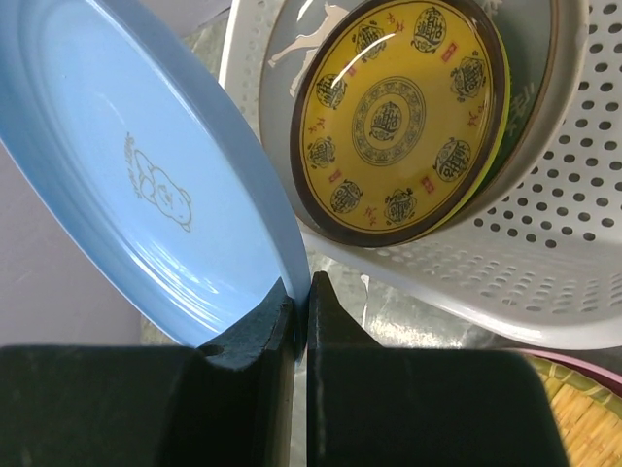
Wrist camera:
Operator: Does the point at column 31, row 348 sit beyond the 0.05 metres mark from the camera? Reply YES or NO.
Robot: NO
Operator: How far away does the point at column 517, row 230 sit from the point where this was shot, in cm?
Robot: 25.4
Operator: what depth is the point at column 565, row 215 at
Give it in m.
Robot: 0.235
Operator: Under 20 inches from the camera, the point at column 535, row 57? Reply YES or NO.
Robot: YES
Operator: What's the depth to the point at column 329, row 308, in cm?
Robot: 10.1
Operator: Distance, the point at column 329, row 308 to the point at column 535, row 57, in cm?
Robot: 16.4
